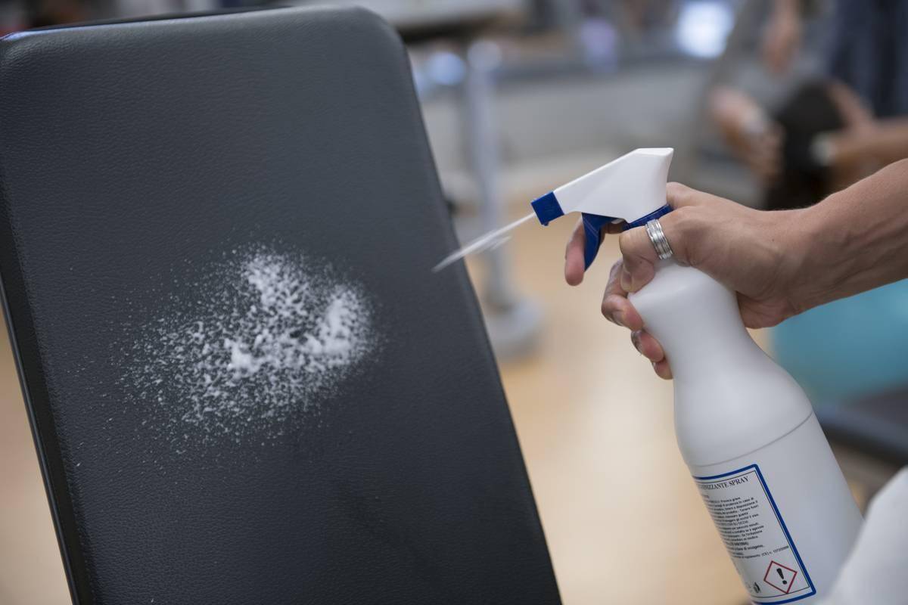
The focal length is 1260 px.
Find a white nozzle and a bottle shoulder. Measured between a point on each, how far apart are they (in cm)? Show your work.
White nozzle: pixel (617, 187), depth ≈ 84.8 cm
Bottle shoulder: pixel (736, 412), depth ≈ 82.5 cm
Gap across the image ≈ 16.7 cm
Depth gap = 84.8 − 82.5 = 2.3 cm
Straight-line distance = √(gap across the image² + depth gap²) = √(16.7² + 2.3²) = 16.9 cm
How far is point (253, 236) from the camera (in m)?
0.880
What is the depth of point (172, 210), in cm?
85.5
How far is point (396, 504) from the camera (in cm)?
88.6
